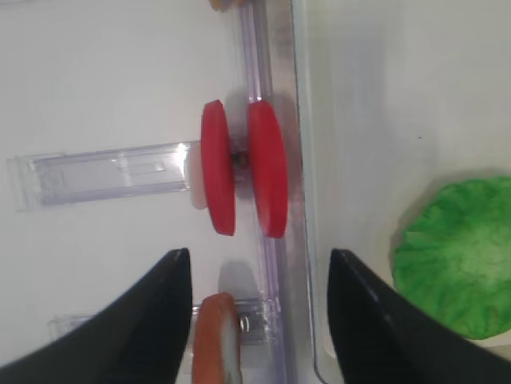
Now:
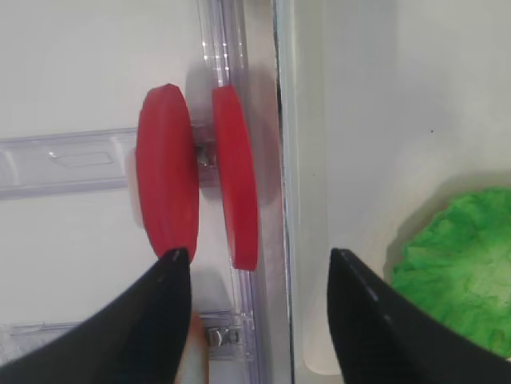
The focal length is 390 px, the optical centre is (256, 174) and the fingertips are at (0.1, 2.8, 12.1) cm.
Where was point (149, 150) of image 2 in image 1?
[210, 148]
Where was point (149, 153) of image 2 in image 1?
[210, 150]
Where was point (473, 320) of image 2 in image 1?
[468, 297]
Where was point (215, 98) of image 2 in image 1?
[253, 108]
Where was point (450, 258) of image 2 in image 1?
[443, 241]
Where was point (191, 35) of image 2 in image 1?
[229, 71]
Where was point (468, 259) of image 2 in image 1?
[457, 241]
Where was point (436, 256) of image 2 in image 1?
[430, 239]
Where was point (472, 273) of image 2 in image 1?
[462, 253]
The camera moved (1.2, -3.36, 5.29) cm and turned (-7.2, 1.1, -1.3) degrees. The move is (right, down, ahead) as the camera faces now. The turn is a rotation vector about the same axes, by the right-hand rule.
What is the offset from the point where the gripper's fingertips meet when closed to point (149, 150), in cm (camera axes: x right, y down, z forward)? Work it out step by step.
In image 1: (210, 148)
Lens distortion: small
With the camera's turn undone = (210, 148) rotated by (7.2, -1.1, 1.3) degrees = (203, 97)
Disparity in x = 203 - 149 = 54 px
Pixels from centre = 203 - 256 = -53 px
Depth = (focal length × move right - pixels from centre × move ahead) / disparity = (390 × 1.2 - (-53) × 5.29) / 54 = (468 - (-280.37)) / 54 = 748.37 / 54 = 13.9 cm
Right of the camera = (x - centre x) × depth / focal length = (149 - 256) × 13.9 / 390 = -3.8 cm
Down from the camera = (y - centre y) × depth / focal length = (150 - 174) × 13.9 / 390 = -0.9 cm
Offset = (right, down, depth) - fingertips = (-3.8, -0.9, 13.9) - (0.1, 2.8, 12.1) = (-3.9, -3.7, 1.8) cm
Is that point where the fingertips would close? no
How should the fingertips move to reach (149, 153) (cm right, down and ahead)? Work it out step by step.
In image 1: (210, 150)
Lens distortion: small
With the camera's turn undone = (210, 150) rotated by (7.2, -1.1, 1.3) degrees = (203, 99)
Disparity in x = 203 - 149 = 54 px
Pixels from centre = 203 - 256 = -53 px
Depth = (focal length × move right - pixels from centre × move ahead) / disparity = (390 × 1.2 - (-53) × 5.29) / 54 = (468 - (-280.37)) / 54 = 748.37 / 54 = 13.9 cm
Right of the camera = (x - centre x) × depth / focal length = (149 - 256) × 13.9 / 390 = -3.8 cm
Down from the camera = (y - centre y) × depth / focal length = (153 - 174) × 13.9 / 390 = -0.7 cm
Offset = (right, down, depth) - fingertips = (-3.8, -0.7, 13.9) - (0.1, 2.8, 12.1) = (-3.9, -3.5, 1.8) cm
Is that point where the fingertips would close? no
